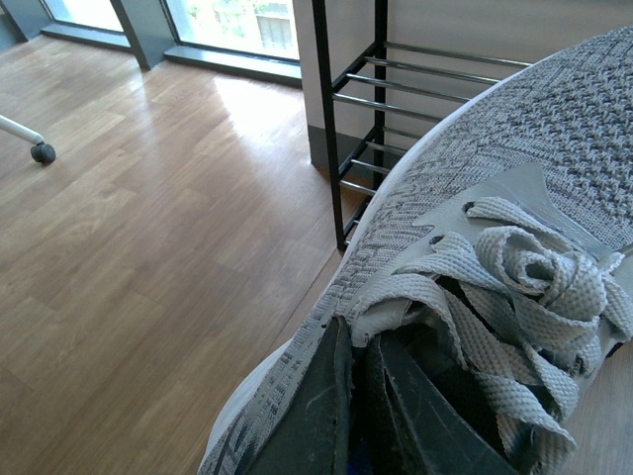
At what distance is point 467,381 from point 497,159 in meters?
0.074

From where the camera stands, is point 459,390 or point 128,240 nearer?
point 459,390

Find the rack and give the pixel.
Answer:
(326, 120)

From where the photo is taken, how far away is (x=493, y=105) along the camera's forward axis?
5.57 inches

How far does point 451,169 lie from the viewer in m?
0.129

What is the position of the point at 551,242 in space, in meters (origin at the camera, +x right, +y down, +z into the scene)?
(0.057, 0.000, 0.094)

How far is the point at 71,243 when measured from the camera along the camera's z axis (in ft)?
3.667

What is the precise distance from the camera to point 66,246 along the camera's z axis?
43.68 inches

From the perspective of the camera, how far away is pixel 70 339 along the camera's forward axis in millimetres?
866

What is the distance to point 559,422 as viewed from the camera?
3.25 inches

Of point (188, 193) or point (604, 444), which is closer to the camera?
point (604, 444)

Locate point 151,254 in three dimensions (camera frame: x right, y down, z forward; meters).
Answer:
(-0.434, 0.033, 1.036)

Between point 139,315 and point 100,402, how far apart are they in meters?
0.200

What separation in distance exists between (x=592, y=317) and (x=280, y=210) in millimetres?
1038

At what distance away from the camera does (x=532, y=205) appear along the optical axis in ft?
0.357

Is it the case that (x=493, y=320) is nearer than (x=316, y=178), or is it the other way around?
(x=493, y=320)

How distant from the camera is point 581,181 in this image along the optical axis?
112 mm

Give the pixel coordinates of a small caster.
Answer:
(42, 152)

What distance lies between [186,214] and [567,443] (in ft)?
3.787
